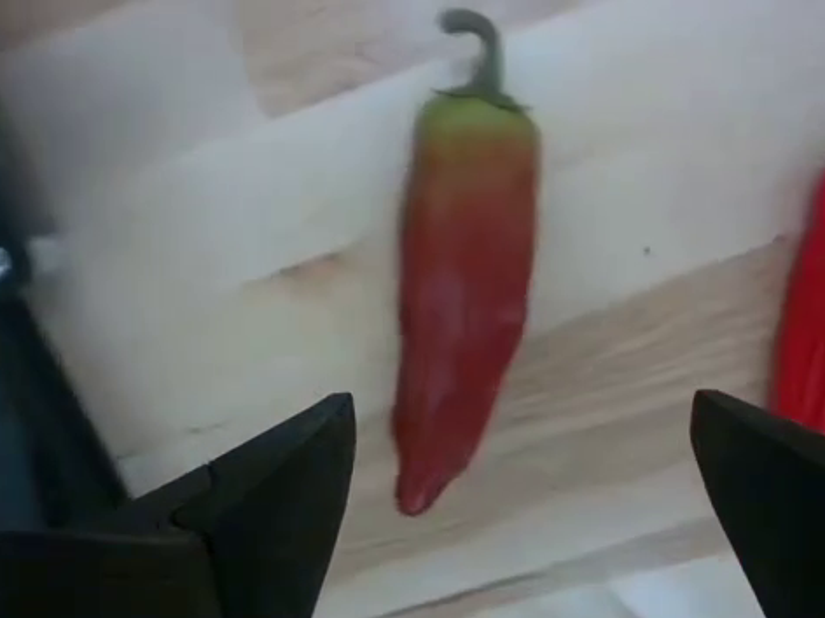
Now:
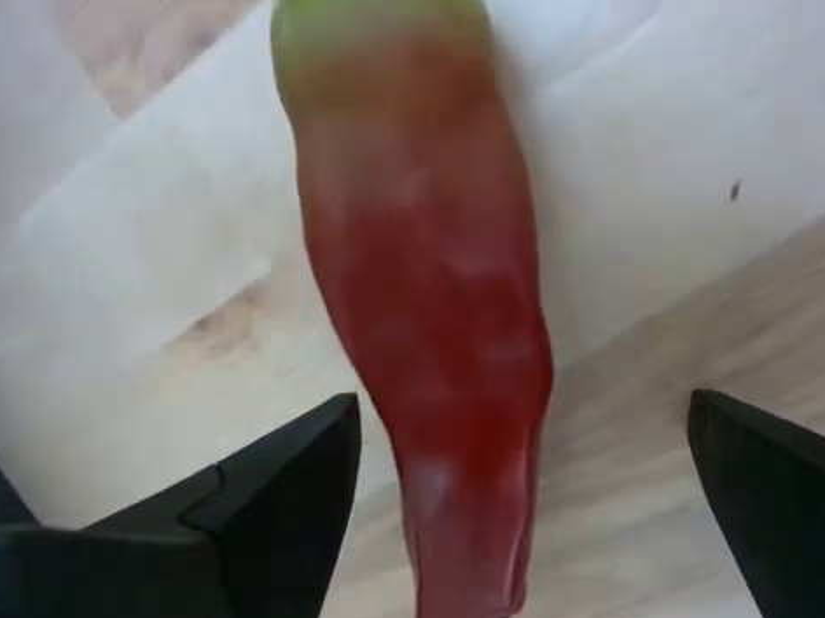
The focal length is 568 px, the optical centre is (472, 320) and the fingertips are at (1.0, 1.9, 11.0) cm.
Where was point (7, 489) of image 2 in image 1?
[58, 374]
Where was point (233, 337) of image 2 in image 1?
[311, 285]
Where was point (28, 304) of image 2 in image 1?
[137, 232]
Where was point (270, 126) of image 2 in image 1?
[381, 156]
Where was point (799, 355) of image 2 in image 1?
[658, 347]
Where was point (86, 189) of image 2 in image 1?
[222, 159]
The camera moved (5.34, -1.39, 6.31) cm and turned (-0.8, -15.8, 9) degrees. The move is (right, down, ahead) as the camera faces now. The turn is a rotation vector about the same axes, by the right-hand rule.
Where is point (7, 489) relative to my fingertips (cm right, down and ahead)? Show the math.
In image 1: (58, 374)
Lens distortion: small
Corrected for the turn = (58, 374) rotated by (0.8, 15.8, -9) degrees = (272, 403)
Parallax in x = 272 - 7 = 265 px
Pixels from centre = 272 - 472 = -200 px
Depth = (focal length × move right - pixels from centre × move ahead) / parallax = (568 × 5.34 - (-200) × 6.31) / 265 = (3033.12 - (-1262)) / 265 = 4295.12 / 265 = 16.2 cm
Right of the camera ≈ -13.4 cm
Down from the camera ≈ 4.9 cm
Offset = (right, down, depth) - fingertips = (-13.4, 4.9, 16.2) - (1.0, 1.9, 11.0) = (-14.4, 3.0, 5.2) cm
Between the fingers? no
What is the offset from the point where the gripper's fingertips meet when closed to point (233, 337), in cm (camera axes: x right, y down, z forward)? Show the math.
In image 1: (311, 285)
Lens distortion: small
Corrected for the turn = (311, 285) rotated by (0.8, 15.8, -9) degrees = (467, 291)
Parallax in x = 467 - 233 = 234 px
Pixels from centre = 467 - 472 = -5 px
Depth = (focal length × move right - pixels from centre × move ahead) / parallax = (568 × 5.34 - (-5) × 6.31) / 234 = (3033.12 - (-31.55)) / 234 = 3064.67 / 234 = 13.1 cm
Right of the camera = (x - centre x) × depth / focal length = (233 - 472) × 13.1 / 568 = -5.5 cm
Down from the camera = (y - centre y) × depth / focal length = (337 - 320) × 13.1 / 568 = 0.4 cm
Offset = (right, down, depth) - fingertips = (-5.5, 0.4, 13.1) - (1.0, 1.9, 11.0) = (-6.5, -1.5, 2.1) cm
Between the fingers? no
